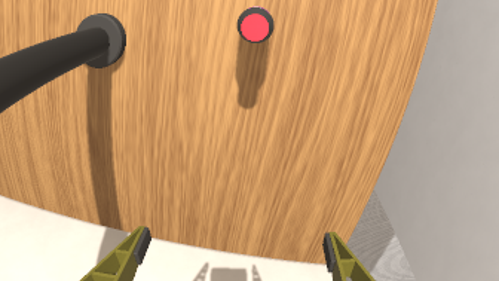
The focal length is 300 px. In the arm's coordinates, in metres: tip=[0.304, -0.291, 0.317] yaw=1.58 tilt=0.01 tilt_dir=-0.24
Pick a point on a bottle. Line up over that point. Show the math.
Bottle: pixel (256, 24)
Spot straight below the gripper: (253, 65)
Gap right in the image ≈ 0.005 m
Gap up in the image ≈ 0.072 m
Image right, in the arm's axes = (cos(yaw), sin(yaw)) = (cos(1.58), sin(1.58)) = (-0.009, 1.000)
Image up, in the arm's axes = (-sin(yaw), cos(yaw)) = (-1.000, -0.009)
Move = gap right * image right + gap up * image up = 0.005 * (-0.009, 1.000) + 0.072 * (-1.000, -0.009) = (-0.072, 0.004) m
Goal = tip + move = (0.304, -0.291) + (-0.072, 0.004) = (0.232, -0.287) m
Distance to move = sqrt((-0.072)^2 + 0.004^2) = 0.072 m
Lined up before moving (within 0.02 m)? 0.072 >= 0.02, so no
